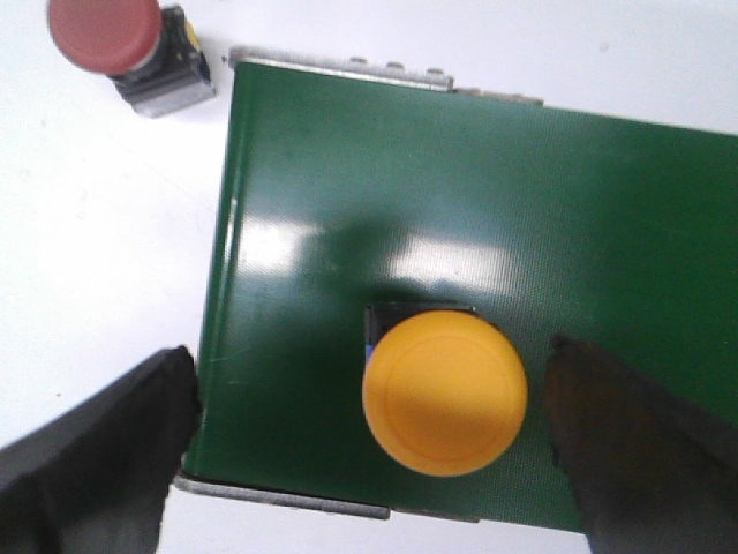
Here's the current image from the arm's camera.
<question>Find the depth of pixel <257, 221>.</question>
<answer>8.1 in, roughly.</answer>
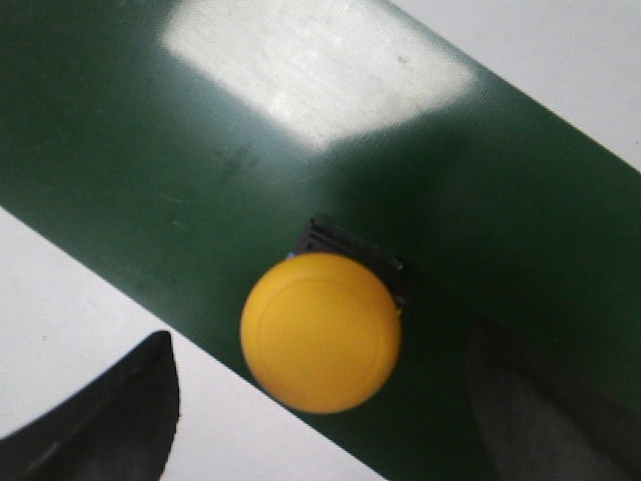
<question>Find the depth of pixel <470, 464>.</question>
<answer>7.6 in, roughly.</answer>
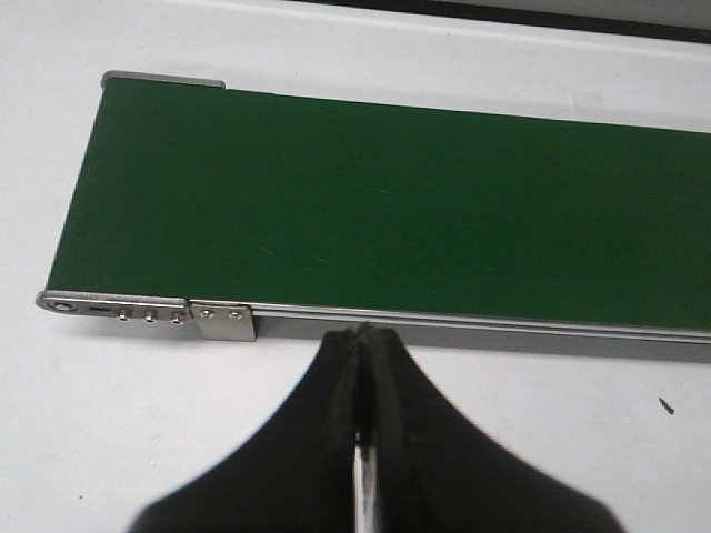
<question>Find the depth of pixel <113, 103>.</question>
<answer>13.9 in, roughly.</answer>
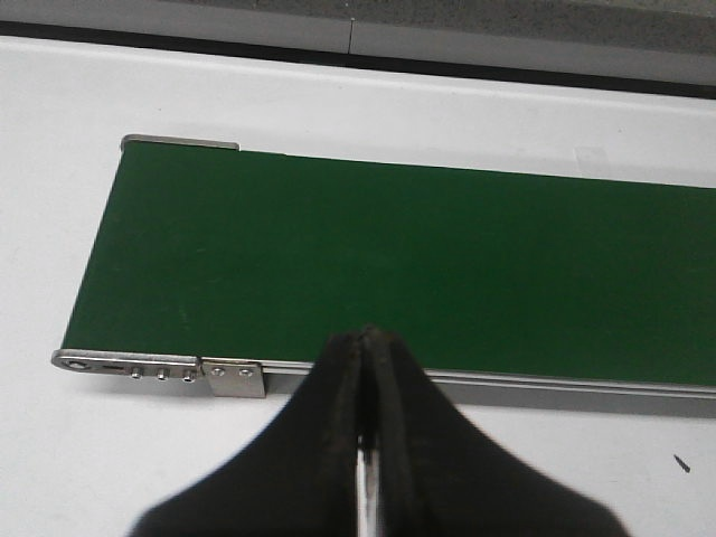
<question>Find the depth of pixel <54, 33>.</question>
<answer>20.1 in, roughly.</answer>
